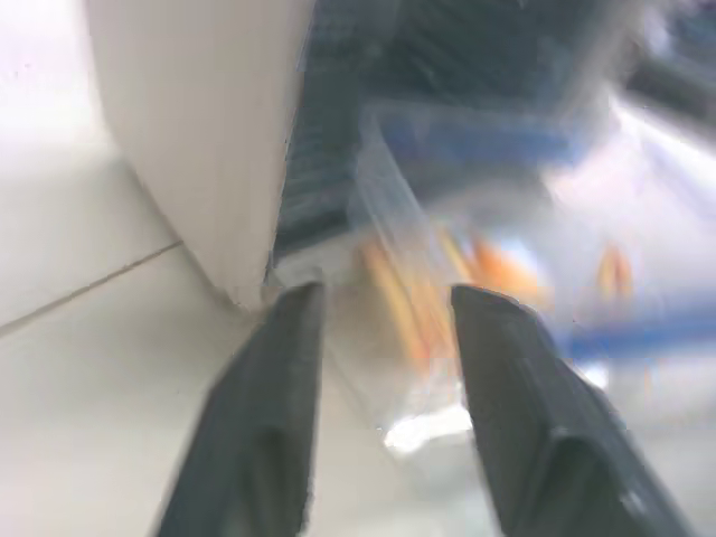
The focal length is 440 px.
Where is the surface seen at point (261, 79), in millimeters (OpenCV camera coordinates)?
(-24, -47, 108)

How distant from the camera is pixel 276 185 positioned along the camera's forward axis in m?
0.13

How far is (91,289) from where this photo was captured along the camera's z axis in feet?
0.72

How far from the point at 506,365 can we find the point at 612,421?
15 millimetres

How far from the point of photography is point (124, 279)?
0.746ft

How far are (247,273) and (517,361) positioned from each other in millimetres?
121

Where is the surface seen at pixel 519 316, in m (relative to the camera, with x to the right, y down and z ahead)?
(0.028, 0.008, 0.075)

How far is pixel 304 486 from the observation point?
0.07 meters

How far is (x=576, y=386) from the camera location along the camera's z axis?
62 mm

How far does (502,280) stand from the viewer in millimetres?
199

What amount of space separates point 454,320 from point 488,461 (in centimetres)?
2.9

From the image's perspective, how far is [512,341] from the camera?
0.07 m

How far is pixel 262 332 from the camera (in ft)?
0.24

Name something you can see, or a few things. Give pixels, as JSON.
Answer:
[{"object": "container", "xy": [448, 257]}]
